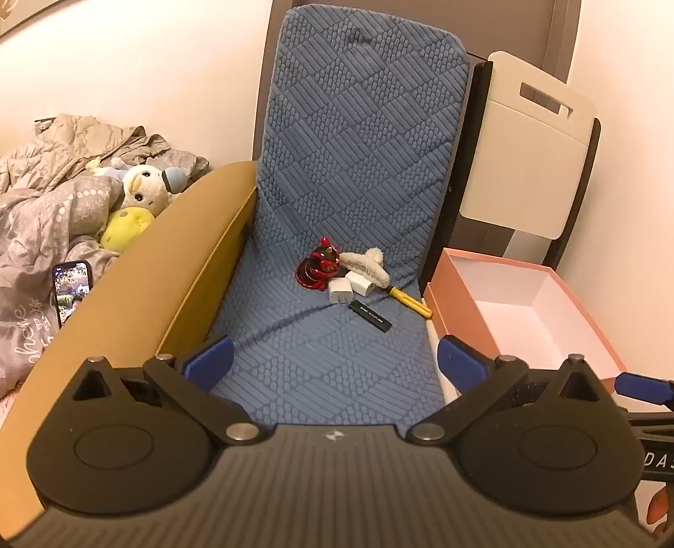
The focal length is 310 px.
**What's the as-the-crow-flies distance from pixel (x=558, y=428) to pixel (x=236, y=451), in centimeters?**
7.0 centimeters or so.

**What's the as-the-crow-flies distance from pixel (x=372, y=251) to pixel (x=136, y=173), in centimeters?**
56.6 centimeters or so.

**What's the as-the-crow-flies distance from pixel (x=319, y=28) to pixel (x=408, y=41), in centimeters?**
16.5 centimeters or so.

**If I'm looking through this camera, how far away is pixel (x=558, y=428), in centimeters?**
It's roughly 5.4 centimeters from the lens.

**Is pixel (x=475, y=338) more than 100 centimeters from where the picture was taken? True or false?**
False

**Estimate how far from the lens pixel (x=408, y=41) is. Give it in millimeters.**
Roughly 461 millimeters from the viewpoint.

